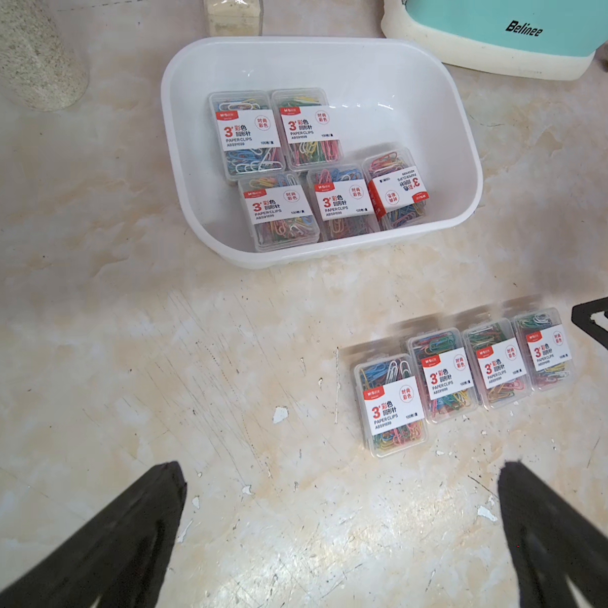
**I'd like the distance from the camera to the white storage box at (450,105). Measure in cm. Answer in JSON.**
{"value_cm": 30.9}

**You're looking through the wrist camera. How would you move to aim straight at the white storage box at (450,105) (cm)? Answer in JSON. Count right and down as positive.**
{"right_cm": 10.7, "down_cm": -9.2}

